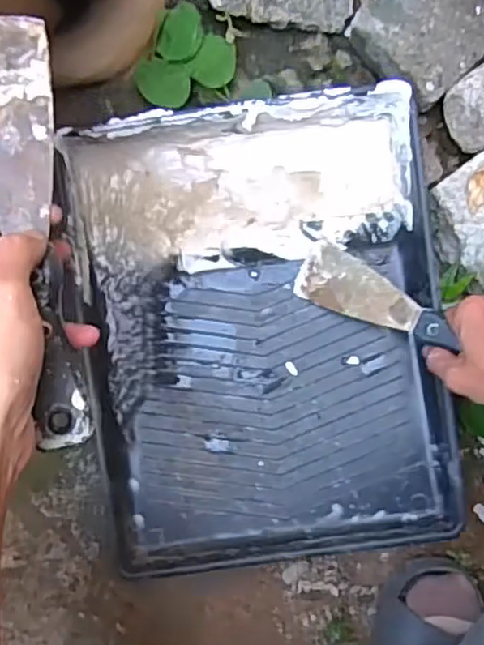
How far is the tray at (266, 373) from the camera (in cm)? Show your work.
Endpoints: (232, 104), (288, 558)
True size ≈ 36.5 cm
Size in pixels = sqrt((288 - 232)^2 + (558 - 104)^2) = 457 px
Focal length ≈ 650 px
Distance from the camera = focal length * true size / size in pixels = 650 * 36.5 / 457 = 51.9 cm
